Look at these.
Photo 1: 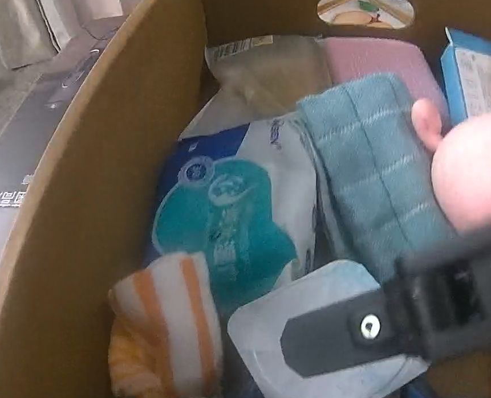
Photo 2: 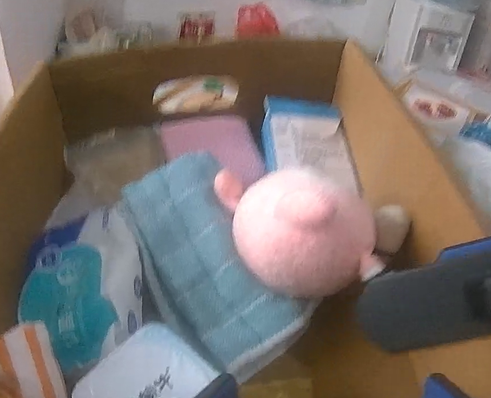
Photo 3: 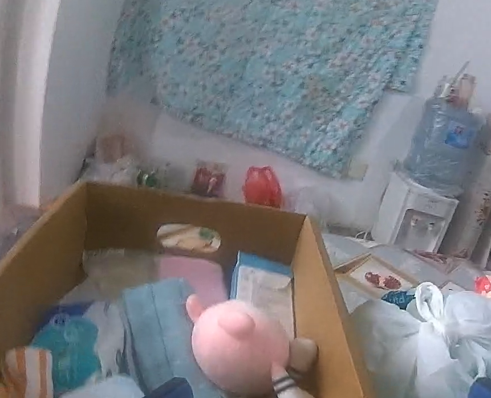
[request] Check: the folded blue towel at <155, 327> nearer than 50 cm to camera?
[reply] Yes.
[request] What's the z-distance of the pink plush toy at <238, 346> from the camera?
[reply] 29.9 cm.
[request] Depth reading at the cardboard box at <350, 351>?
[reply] 27.1 cm.
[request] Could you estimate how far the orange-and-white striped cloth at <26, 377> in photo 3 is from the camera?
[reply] 24.5 cm.
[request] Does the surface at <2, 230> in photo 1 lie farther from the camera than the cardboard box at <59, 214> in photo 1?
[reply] Yes.
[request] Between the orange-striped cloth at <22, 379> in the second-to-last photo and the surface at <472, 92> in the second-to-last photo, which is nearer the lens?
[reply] The orange-striped cloth at <22, 379> in the second-to-last photo.
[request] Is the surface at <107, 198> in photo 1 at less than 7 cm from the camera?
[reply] No.
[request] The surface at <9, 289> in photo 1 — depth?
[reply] 11.7 cm.
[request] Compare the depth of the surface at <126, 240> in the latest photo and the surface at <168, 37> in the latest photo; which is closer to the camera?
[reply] The surface at <126, 240> in the latest photo.
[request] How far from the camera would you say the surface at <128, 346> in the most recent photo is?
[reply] 34.6 cm.
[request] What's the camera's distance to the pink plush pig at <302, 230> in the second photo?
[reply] 20.7 cm.
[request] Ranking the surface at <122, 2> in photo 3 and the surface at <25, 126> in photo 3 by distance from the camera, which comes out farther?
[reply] The surface at <122, 2> in photo 3.
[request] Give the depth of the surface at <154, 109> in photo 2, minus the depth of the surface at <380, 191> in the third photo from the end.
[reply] 16.6 cm.
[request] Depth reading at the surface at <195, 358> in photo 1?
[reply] 14.9 cm.
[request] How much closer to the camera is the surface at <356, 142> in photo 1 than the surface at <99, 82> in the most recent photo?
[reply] 151.7 cm.
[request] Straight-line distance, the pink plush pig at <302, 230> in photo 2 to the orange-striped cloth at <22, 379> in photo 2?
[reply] 15.5 cm.
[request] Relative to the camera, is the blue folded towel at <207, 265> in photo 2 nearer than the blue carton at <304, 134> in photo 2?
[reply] Yes.
